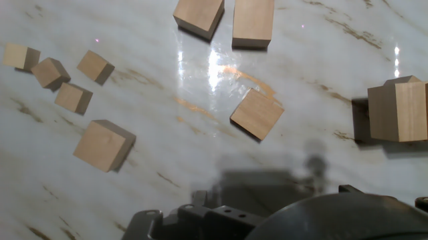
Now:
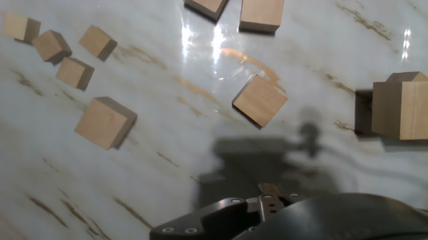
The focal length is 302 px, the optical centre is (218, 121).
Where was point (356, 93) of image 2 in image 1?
[353, 101]
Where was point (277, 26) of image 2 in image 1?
[269, 40]
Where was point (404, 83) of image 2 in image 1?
[397, 84]
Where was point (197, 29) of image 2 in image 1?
[192, 49]
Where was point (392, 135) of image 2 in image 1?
[392, 138]
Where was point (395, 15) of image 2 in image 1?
[383, 25]
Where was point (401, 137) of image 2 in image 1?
[400, 139]
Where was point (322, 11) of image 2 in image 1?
[311, 25]
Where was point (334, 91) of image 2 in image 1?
[330, 101]
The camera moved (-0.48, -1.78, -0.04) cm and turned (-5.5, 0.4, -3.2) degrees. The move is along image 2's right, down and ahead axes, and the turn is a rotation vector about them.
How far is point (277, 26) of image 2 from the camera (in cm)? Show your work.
In image 1: (269, 40)
Lens distortion: small
Corrected for the turn = (269, 40) rotated by (5.5, -0.4, 3.2) degrees = (274, 11)
Disparity in y = 11 - 26 = -15 px
Pixels from centre = 11 - 121 = -110 px
Depth = (focal length · move down - pixels from centre · move ahead) / disparity = (302 · (-1.78) - (-110) · (-0.04)) / (-15) = (-537.56 - 4.4) / (-15) = -541.96 / (-15) = 36.1 cm
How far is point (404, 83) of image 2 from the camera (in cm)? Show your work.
In image 1: (397, 84)
Lens distortion: small
Corrected for the turn = (397, 84) rotated by (5.5, -0.4, 3.2) degrees = (399, 65)
Disparity in y = 65 - 83 = -18 px
Pixels from centre = 65 - 121 = -56 px
Depth = (focal length · move down - pixels from centre · move ahead) / disparity = (302 · (-1.78) - (-56) · (-0.04)) / (-18) = (-537.56 - 2.24) / (-18) = -539.8 / (-18) = 30.0 cm
